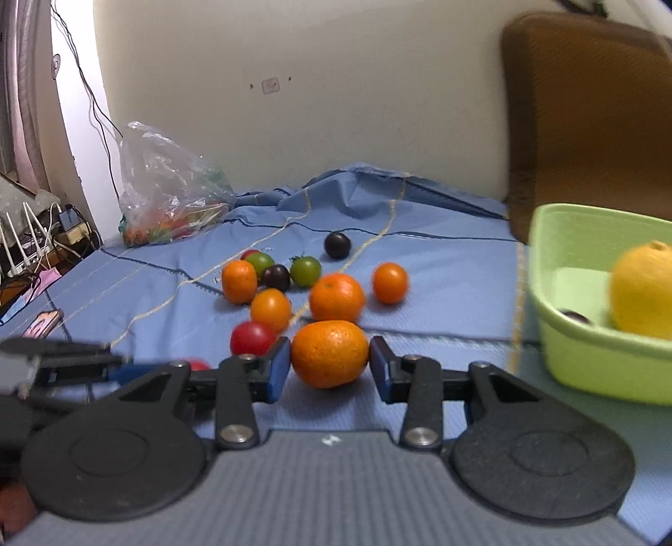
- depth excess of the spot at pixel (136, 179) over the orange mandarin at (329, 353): 345 mm.
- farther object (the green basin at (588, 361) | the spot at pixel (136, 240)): The spot at pixel (136, 240).
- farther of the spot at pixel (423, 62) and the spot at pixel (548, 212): The spot at pixel (423, 62).
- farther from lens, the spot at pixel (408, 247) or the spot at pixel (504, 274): The spot at pixel (408, 247).
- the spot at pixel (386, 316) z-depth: 221 mm.
